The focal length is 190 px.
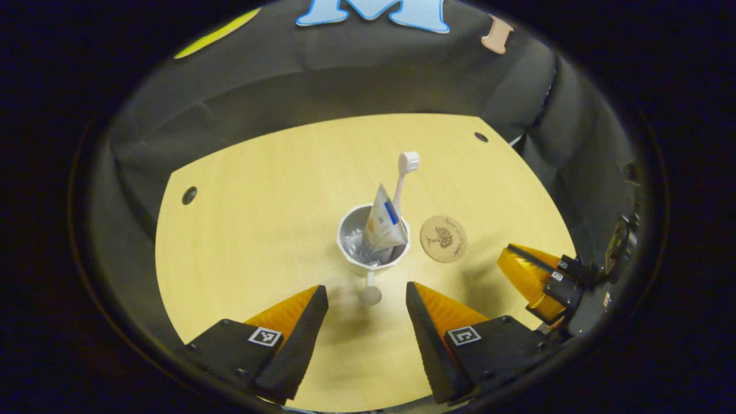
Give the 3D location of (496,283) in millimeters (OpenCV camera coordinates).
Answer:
(252, 163, 267)

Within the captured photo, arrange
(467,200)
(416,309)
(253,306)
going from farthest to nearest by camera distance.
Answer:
1. (467,200)
2. (253,306)
3. (416,309)

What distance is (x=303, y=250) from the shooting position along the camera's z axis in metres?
0.276

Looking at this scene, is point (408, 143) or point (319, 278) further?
point (408, 143)

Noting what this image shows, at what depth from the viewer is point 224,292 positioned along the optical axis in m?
0.215

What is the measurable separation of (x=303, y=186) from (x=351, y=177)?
0.097 metres

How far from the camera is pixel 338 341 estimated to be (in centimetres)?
20.4

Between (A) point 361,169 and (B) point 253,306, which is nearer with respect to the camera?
(B) point 253,306

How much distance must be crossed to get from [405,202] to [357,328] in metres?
0.257

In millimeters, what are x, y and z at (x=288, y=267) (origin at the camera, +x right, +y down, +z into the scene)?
(-123, 103, 257)

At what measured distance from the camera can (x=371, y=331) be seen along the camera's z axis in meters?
0.219

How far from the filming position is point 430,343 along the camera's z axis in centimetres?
6.3

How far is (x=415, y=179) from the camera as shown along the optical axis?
36.5 centimetres

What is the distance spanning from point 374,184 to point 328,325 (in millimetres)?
291

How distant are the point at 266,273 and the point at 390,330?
218mm

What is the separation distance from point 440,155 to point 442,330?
0.444m

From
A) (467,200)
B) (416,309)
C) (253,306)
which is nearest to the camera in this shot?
(416,309)

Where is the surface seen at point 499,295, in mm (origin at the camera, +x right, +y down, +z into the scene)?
(260, 192, 253)

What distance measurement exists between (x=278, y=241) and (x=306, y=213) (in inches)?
2.89

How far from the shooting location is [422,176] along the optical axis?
37.2cm

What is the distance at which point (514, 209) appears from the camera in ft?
1.189

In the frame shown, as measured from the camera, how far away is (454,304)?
95 millimetres
